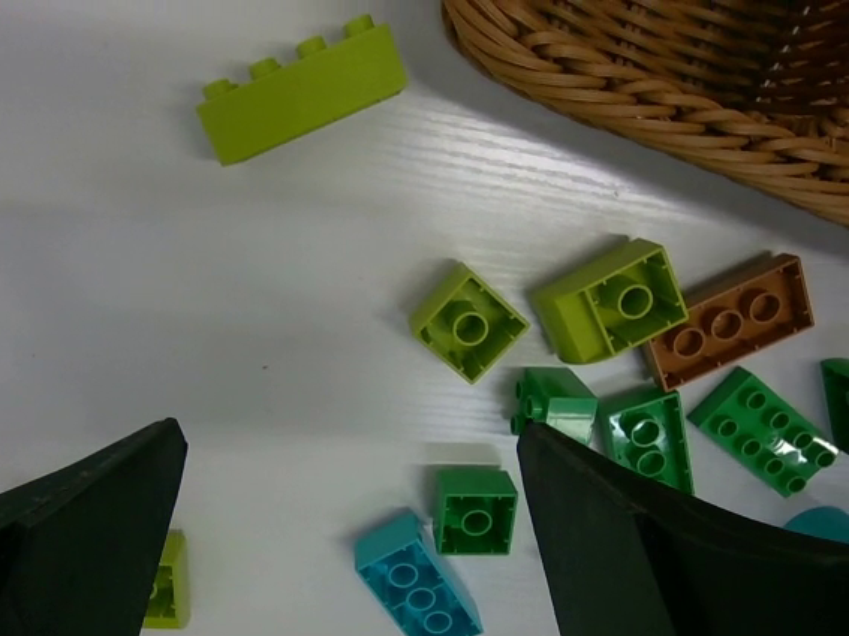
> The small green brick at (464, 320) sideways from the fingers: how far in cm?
right 4.1
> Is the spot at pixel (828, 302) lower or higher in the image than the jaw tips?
higher
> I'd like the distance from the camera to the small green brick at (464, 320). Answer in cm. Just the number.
22.1
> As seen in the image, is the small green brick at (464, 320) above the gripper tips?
yes
